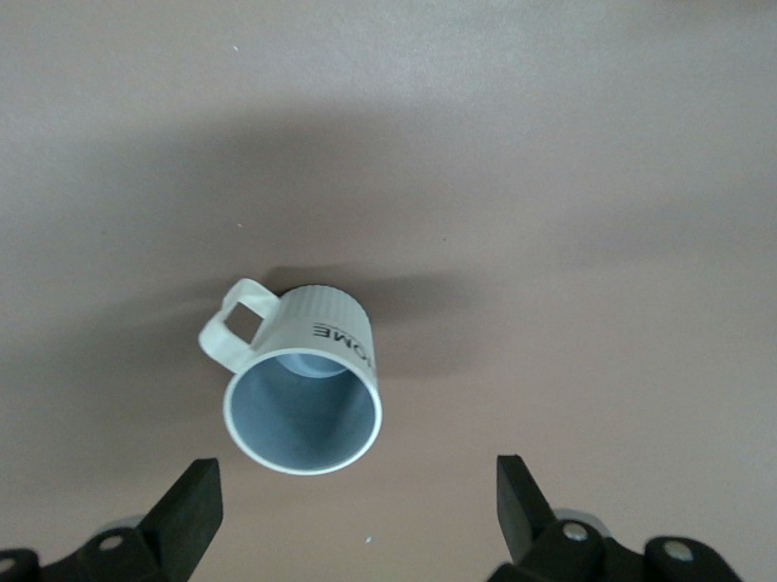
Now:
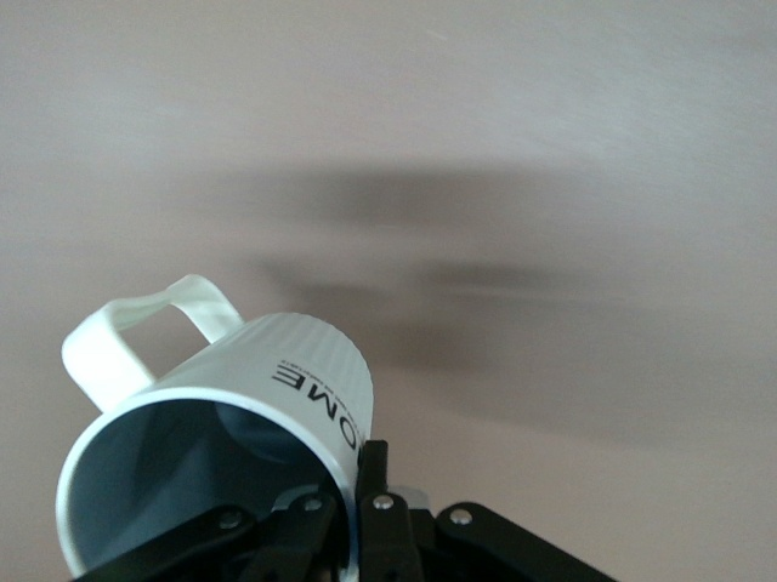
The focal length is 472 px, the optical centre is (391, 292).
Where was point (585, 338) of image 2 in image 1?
[433, 275]
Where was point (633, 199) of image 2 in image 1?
[439, 159]
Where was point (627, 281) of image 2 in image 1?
[451, 224]
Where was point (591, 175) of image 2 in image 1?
[403, 146]
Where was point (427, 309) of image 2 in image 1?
[303, 284]
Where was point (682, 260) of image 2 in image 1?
[486, 198]
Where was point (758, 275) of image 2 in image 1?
[540, 197]
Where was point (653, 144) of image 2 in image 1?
[442, 113]
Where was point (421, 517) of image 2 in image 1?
on the gripper
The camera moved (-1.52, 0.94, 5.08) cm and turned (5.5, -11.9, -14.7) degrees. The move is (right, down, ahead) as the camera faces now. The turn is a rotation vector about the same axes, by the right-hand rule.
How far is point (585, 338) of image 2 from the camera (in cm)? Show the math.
In image 1: (433, 275)
Lens distortion: small
Corrected for the turn = (433, 275) rotated by (-5.5, 11.9, 14.7) degrees = (532, 345)
Parallax in x = 532 − 585 = -53 px
Pixels from centre = 532 − 391 = 141 px
Depth = (focal length × move right − pixels from centre × move ahead) / parallax = (472 × (-1.52) − 141 × 5.08) / (-53) = (-717.44 − 716.28) / (-53) = -1433.72 / (-53) = 27.1 cm
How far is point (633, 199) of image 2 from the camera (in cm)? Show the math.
In image 1: (439, 159)
Lens distortion: small
Corrected for the turn = (439, 159) rotated by (-5.5, 11.9, 14.7) degrees = (567, 231)
Parallax in x = 567 − 633 = -66 px
Pixels from centre = 567 − 391 = 176 px
Depth = (focal length × move right − pixels from centre × move ahead) / parallax = (472 × (-1.52) − 176 × 5.08) / (-66) = (-717.44 − 894.08) / (-66) = -1611.52 / (-66) = 24.4 cm
